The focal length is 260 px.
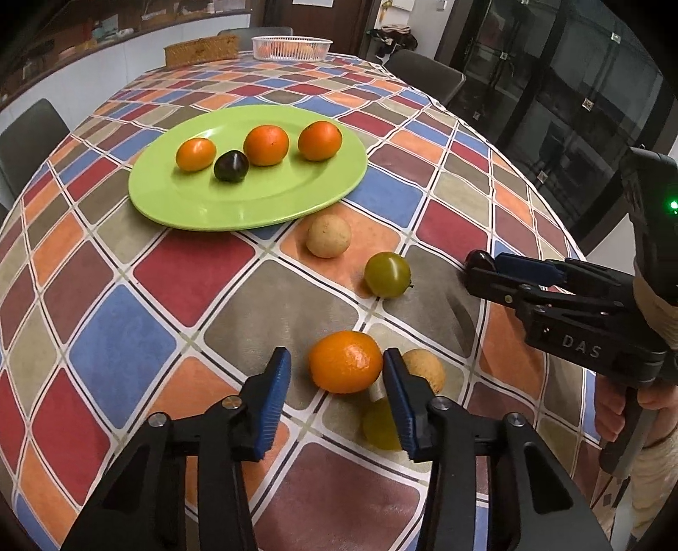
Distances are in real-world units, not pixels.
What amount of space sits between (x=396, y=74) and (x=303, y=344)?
2.847ft

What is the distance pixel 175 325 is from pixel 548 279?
0.249 m

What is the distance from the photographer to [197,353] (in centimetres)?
12.1

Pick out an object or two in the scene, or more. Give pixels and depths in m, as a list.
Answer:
- loose orange [345,361]: 0.109 m
- green plate [254,208]: 0.162 m

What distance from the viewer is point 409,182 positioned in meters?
0.238

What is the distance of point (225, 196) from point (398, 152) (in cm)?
20.5

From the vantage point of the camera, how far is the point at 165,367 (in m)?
0.113

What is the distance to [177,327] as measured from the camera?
0.126m

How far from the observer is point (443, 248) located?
0.640 feet

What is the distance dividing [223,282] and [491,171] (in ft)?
1.274

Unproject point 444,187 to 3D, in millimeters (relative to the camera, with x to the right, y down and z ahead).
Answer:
(116, -107, 248)

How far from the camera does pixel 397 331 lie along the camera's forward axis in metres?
0.149

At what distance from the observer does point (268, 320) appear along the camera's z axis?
0.139m

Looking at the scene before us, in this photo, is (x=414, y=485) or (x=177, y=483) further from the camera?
(x=414, y=485)

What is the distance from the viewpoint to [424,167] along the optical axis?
0.264 meters

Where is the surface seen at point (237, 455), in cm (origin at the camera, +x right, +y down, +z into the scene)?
(-2.9, 5.0, 6.2)

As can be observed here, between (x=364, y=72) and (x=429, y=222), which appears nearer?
(x=429, y=222)

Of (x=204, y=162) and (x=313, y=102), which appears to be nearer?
(x=204, y=162)
